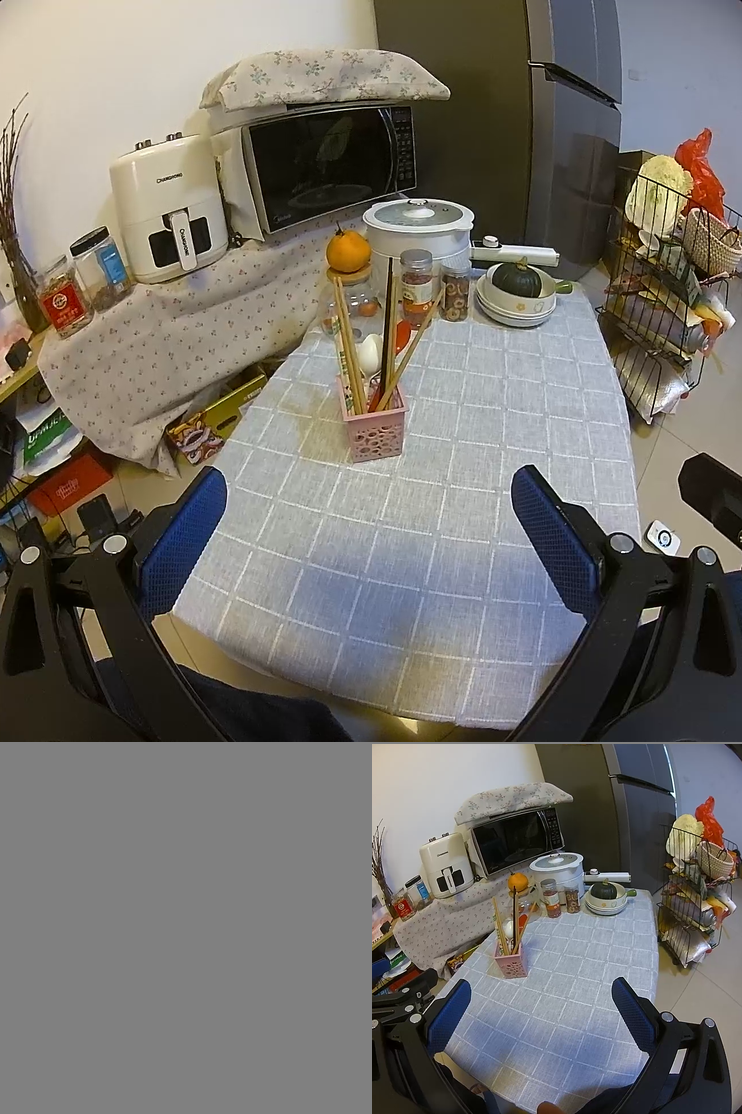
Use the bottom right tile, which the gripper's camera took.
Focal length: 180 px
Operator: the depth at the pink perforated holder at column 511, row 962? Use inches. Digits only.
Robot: 17.6
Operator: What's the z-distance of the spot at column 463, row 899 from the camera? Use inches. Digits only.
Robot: 29.4
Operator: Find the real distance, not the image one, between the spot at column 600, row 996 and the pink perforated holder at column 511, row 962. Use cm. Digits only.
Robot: 24.8
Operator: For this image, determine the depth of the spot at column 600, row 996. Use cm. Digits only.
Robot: 40.9
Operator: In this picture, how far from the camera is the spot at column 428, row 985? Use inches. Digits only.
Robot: 4.6
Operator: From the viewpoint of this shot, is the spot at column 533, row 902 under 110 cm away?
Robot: Yes.
